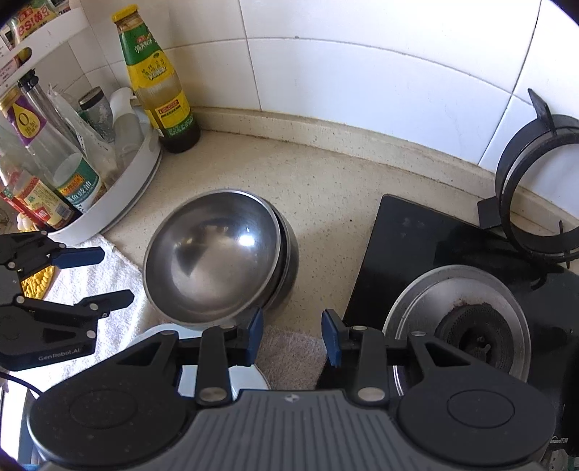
depth from camera for the black hob at column 405, row 253
Roughly is fine. Use a full sentence. From the lens, the black hob at column 405, row 253 is about 281 millimetres away.
Camera-to-burner at column 466, row 326 range? Roughly is fine. Use a full sentence. Seen from the camera, the burner at column 466, row 326 lies at a depth of 212 millimetres.
When you look at this photo, can you tell me which of the two, the spot at pixel column 229, row 69 or the spot at pixel column 418, row 78, is positioned farther away from the camera that took it? Use a full sentence. Between the spot at pixel column 229, row 69 and the spot at pixel column 418, row 78, the more distant from the lens is the spot at pixel column 229, row 69.
What's the distance to the sauce bottle at column 159, row 79 from the camera position? Roughly is fine. Use a full sentence. The sauce bottle at column 159, row 79 is at a depth of 278 millimetres.
The spot at pixel column 258, row 54 or the spot at pixel column 229, row 172: which one is nearer the camera? Use a full sentence. When the spot at pixel column 258, row 54 and the spot at pixel column 229, row 172 are compared by distance to the camera, the closer is the spot at pixel column 258, row 54.
Distance from the black hob at column 405, row 253 to the burner at column 466, row 326? Roughly is fine. Use a full sentence. The burner at column 466, row 326 and the black hob at column 405, row 253 sit about 106 millimetres from each other.
Less than 130 millimetres from the camera: is that where the spot at pixel column 336, row 258 is? no
What's the range from the camera to the spot at pixel column 466, row 186? Roughly is fine. Use a full sentence. The spot at pixel column 466, row 186 lies at roughly 309 millimetres from the camera.
